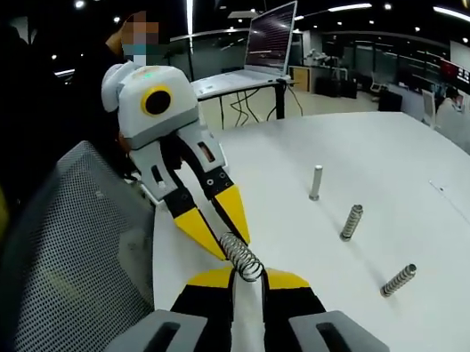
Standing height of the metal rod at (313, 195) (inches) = 2.3
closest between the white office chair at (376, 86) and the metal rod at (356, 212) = metal rod
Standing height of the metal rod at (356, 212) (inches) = 2.2
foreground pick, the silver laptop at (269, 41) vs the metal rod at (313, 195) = metal rod
